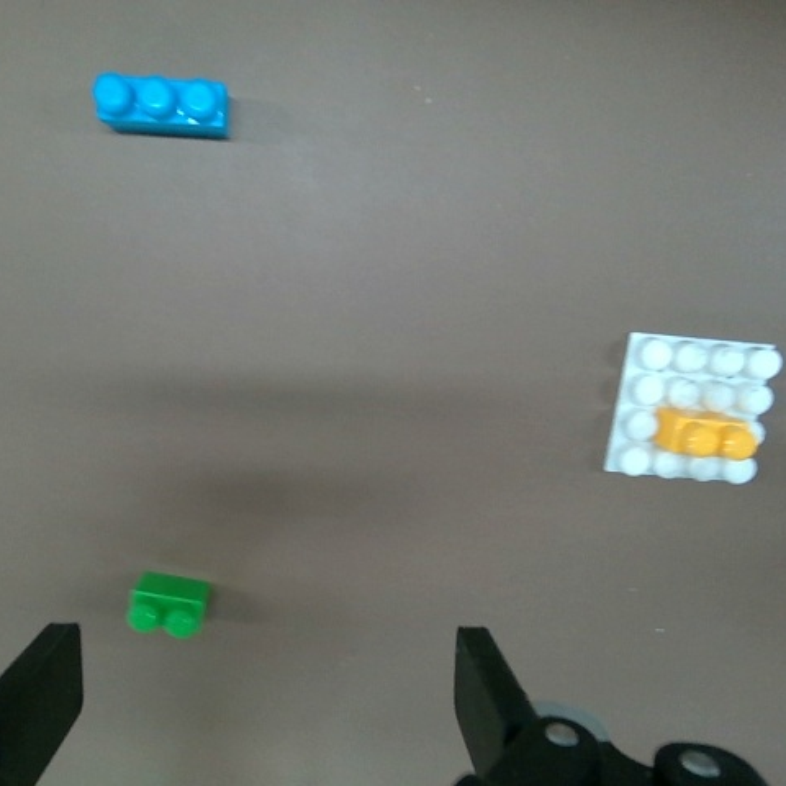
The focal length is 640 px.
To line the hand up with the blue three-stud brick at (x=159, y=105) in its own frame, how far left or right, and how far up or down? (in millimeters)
You'd move 100 mm to the left and 249 mm up.

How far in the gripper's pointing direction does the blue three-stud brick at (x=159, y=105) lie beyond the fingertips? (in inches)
Close to 12.5 in.

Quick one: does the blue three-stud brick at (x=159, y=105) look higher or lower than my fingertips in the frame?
The blue three-stud brick at (x=159, y=105) is higher in the frame.

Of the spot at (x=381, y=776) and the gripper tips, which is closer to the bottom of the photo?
The spot at (x=381, y=776) is nearer the bottom of the photo than the gripper tips.

